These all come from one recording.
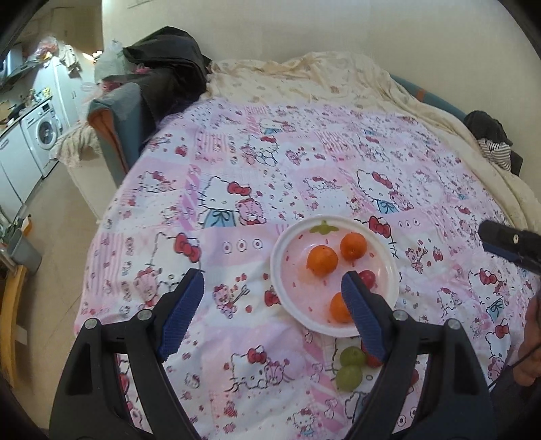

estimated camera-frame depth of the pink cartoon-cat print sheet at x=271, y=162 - 0.45 meters
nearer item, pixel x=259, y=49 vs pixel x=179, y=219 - Pixel x=179, y=219
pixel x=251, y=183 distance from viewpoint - 0.40 meters
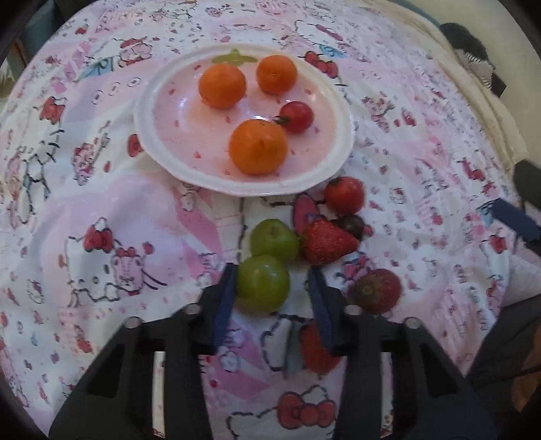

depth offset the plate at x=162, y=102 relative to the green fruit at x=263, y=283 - 0.05 meters
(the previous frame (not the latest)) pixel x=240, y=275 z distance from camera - 0.28 meters
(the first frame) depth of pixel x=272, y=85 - 0.97 meters
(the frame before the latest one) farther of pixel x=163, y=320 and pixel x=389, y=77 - Pixel x=389, y=77
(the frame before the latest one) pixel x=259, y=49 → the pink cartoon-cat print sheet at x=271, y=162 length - 1.29 meters
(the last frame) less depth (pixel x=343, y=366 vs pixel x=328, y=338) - Pixel x=328, y=338
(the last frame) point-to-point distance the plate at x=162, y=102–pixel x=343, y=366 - 0.26 meters
